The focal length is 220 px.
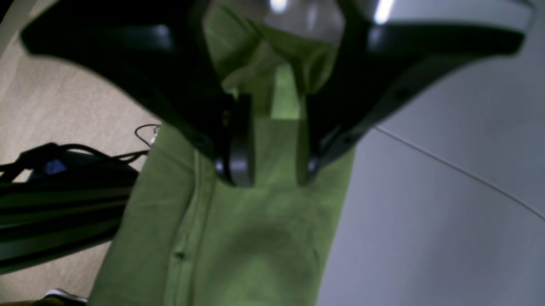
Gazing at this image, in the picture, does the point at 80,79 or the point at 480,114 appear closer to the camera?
the point at 480,114

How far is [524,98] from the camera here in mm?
155

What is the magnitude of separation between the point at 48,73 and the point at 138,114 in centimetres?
50.1

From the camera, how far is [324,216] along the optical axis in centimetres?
15.2

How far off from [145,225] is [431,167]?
20.1 cm

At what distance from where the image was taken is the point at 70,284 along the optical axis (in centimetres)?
90.7

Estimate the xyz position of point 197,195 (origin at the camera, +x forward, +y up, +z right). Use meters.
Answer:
(0.155, -0.031, -0.053)

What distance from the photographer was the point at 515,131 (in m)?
0.153

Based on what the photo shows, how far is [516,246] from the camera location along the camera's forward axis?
0.144 metres

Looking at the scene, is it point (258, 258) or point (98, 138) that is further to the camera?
point (98, 138)

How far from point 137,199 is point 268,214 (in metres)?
0.091

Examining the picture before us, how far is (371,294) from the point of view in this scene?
14.9cm

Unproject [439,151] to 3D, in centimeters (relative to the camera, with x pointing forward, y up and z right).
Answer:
(15.6, 0.0, 11.5)

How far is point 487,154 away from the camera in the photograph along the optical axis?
0.502ft

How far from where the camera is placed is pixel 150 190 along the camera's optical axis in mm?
156

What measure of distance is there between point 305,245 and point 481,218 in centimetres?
11.6

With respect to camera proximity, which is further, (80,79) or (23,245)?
(80,79)

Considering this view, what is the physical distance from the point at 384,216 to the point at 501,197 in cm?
7.7

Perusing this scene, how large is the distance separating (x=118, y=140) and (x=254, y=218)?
0.997m

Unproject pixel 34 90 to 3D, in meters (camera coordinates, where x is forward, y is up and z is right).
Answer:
(1.012, 0.281, -1.080)

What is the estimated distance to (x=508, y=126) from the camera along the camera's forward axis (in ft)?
0.505
